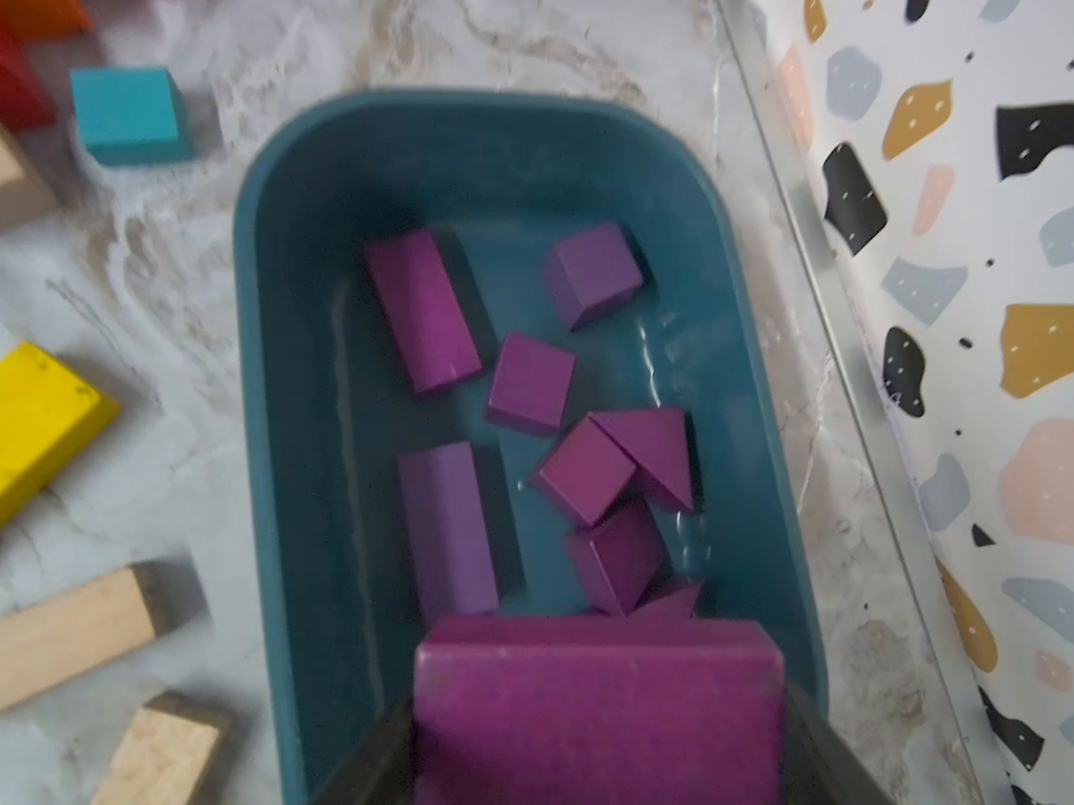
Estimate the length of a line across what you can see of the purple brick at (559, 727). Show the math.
True size ≈ 5.7 cm
Edges: (417, 726), (781, 731)
Size in the image = √((781 − 417)² + (731 − 726)²) = 364 px
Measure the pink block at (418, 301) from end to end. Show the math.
True size ≈ 5.9 cm
Edges: (394, 238), (450, 384)
Size in the image = √((450 − 394)² + (384 − 238)²) = 156 px
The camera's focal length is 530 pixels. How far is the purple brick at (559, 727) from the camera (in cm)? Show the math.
Depth = focal length × true size ÷ size in the image = 530 × 5.7 ÷ 364 = 8.3 cm
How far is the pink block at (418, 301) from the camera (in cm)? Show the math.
Depth = focal length × true size ÷ size in the image = 530 × 5.9 ÷ 156 = 20.0 cm
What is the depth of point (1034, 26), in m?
0.22
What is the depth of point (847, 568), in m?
0.27
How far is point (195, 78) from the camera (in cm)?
21.4
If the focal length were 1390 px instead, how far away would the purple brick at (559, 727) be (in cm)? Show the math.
Depth = focal length × true size ÷ size in the image = 1390 × 5.7 ÷ 364 = 21.8 cm
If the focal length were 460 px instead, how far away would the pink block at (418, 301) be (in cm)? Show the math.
Depth = focal length × true size ÷ size in the image = 460 × 5.9 ÷ 156 = 17.4 cm
